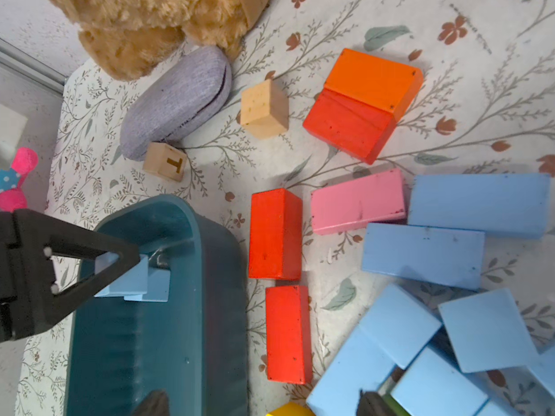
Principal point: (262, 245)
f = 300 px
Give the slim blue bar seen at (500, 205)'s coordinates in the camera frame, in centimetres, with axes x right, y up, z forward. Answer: 12.2, 1.7, 15.4
